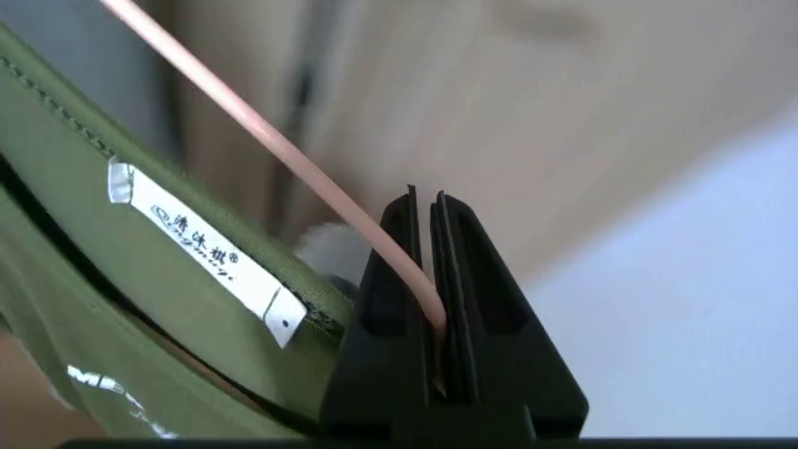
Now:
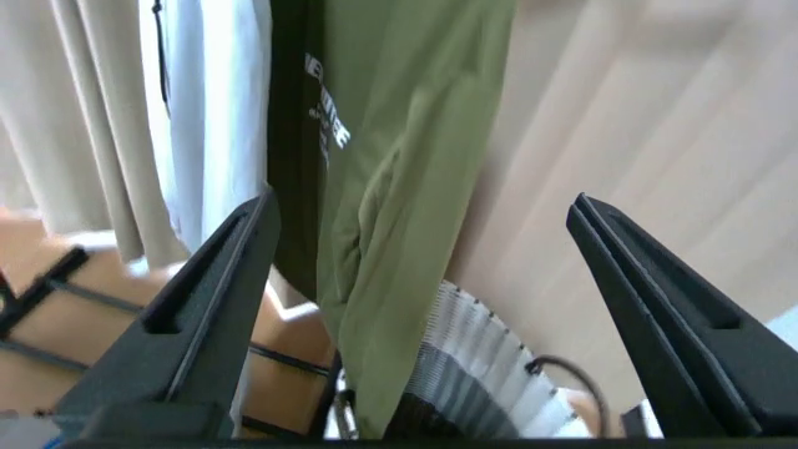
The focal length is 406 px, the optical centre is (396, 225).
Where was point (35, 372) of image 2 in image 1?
out of view
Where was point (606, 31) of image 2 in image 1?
[469, 0]
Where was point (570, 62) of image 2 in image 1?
[438, 25]
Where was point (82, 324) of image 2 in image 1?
out of view
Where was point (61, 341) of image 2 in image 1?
out of view
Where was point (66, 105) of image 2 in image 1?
out of view
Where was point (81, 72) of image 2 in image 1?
out of view
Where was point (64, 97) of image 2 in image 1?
out of view
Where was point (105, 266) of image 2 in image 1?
out of view
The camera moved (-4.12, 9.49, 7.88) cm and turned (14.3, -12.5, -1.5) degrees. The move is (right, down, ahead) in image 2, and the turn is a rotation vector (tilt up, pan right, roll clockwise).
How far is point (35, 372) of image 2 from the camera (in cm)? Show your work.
In image 1: out of view, so can't triangulate
Depth ≈ 82.9 cm
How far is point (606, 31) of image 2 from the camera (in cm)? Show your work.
In image 1: (469, 0)
Lens distortion: small
With the camera's turn undone = (469, 0) rotated by (-14.3, 12.5, 1.5) degrees = (558, 112)
Parallax in y = 112 - 31 = 81 px
Pixels from centre = 112 - 225 = -113 px
Depth = (focal length · move down - pixels from centre · move ahead) / parallax = (406 · 9.49 - (-113) · 7.88) / 81 = (3852.94 - (-890.44)) / 81 = 4743.38 / 81 = 58.6 cm
